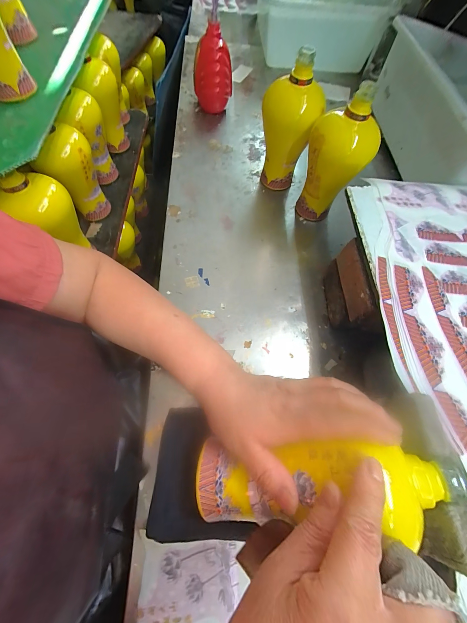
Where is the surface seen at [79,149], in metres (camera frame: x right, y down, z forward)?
(-0.261, -0.275, 0.413)

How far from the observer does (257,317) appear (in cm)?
40.5

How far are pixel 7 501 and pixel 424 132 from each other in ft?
2.619

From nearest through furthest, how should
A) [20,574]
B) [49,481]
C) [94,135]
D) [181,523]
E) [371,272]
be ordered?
[20,574] < [49,481] < [181,523] < [371,272] < [94,135]

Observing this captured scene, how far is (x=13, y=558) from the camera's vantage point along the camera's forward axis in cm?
14.7

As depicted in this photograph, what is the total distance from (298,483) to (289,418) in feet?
0.144

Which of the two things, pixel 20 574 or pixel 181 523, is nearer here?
pixel 20 574

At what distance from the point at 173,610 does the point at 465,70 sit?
3.777ft

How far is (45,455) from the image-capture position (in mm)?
178

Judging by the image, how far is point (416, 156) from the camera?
1.711ft

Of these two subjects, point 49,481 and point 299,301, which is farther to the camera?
point 299,301

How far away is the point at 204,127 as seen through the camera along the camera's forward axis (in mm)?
599

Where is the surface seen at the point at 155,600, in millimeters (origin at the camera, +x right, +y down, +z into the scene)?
(-82, 304, 256)

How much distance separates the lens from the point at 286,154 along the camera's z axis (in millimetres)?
457

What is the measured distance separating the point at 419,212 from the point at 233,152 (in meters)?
0.415

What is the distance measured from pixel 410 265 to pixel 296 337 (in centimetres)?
18.1

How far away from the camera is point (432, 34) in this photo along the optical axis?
1.767ft

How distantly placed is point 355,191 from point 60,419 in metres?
0.456

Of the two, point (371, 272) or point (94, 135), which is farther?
point (94, 135)

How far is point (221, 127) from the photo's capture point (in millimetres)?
607

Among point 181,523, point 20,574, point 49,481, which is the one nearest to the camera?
point 20,574

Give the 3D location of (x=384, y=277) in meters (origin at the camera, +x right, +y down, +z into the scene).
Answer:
(0.184, -0.042, 0.297)

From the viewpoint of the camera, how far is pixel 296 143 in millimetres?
430
